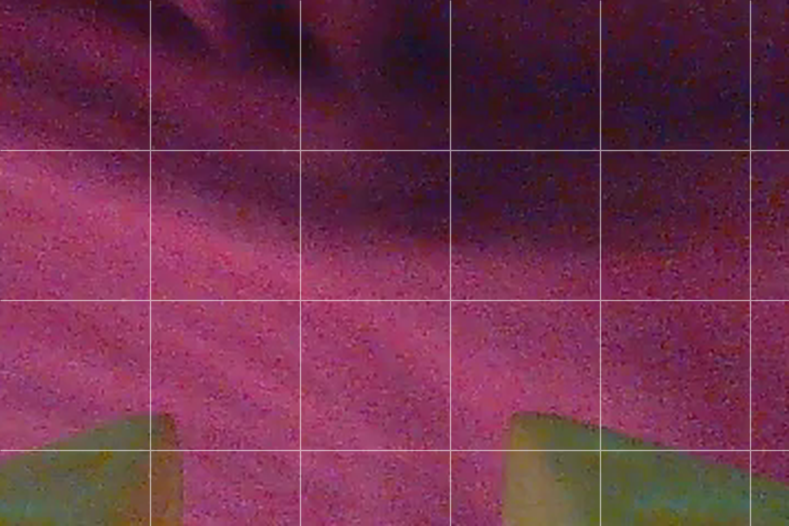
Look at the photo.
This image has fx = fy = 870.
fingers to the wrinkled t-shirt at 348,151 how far 5.1cm.
